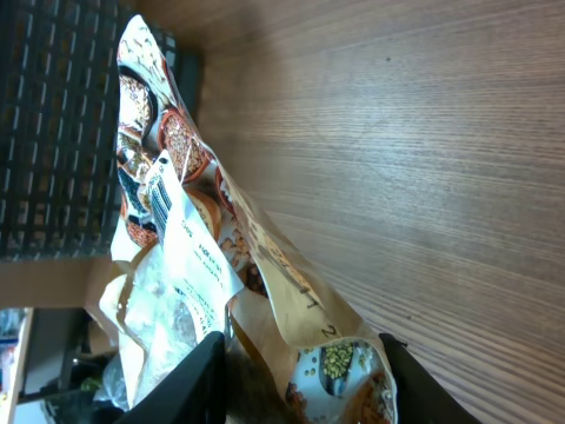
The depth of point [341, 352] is 73 millimeters.
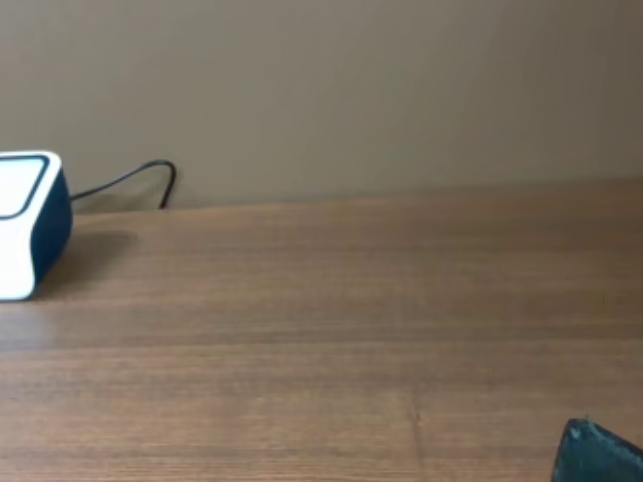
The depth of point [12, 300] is 487 millimeters.
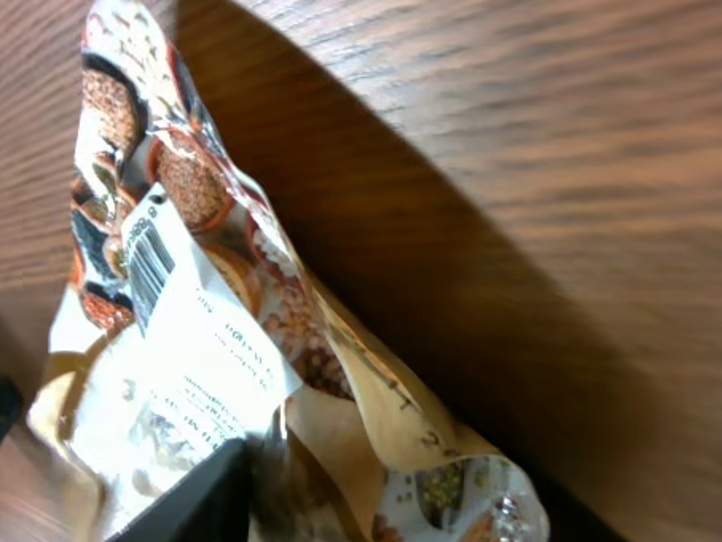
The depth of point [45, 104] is 129 millimeters.
